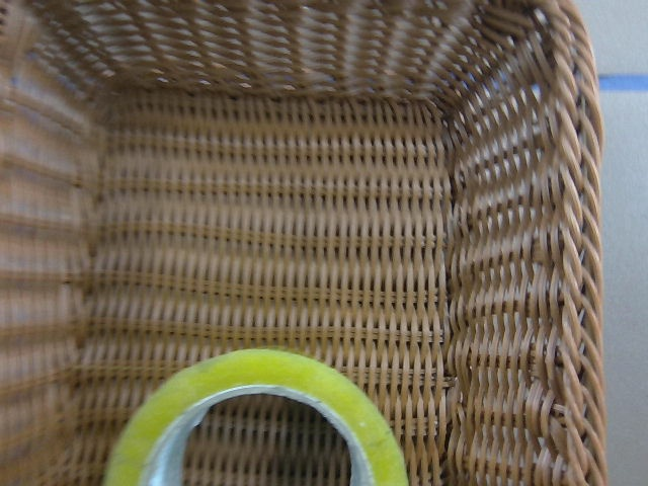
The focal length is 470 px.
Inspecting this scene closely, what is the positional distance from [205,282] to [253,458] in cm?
8.2

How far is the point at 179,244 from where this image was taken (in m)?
0.226

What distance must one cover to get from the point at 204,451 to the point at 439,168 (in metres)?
0.174

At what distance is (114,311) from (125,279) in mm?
15

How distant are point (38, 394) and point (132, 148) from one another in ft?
0.388

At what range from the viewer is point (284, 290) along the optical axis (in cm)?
22.6

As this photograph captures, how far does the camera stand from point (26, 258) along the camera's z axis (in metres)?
0.193

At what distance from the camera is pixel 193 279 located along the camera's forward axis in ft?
0.732

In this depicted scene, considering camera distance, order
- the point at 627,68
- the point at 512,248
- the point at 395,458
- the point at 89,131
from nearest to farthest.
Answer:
the point at 395,458 → the point at 512,248 → the point at 89,131 → the point at 627,68

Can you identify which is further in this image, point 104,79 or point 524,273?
point 104,79

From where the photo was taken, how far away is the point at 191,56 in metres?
0.220

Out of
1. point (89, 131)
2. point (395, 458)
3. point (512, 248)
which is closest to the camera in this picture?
point (395, 458)

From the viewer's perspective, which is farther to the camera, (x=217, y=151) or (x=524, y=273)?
(x=217, y=151)

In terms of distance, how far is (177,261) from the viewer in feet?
0.737

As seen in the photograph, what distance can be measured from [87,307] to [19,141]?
77mm

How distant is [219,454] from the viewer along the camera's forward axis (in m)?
0.210

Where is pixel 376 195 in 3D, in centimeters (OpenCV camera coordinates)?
(2.6, -2.5, 23.5)

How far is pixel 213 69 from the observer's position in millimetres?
227

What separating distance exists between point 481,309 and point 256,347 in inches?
4.10

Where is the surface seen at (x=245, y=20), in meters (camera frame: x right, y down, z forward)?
(-0.034, -0.097, 0.203)

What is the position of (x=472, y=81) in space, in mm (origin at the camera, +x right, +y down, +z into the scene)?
(71, -79, 225)

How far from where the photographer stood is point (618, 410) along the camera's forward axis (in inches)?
9.15

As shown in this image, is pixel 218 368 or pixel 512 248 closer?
pixel 218 368
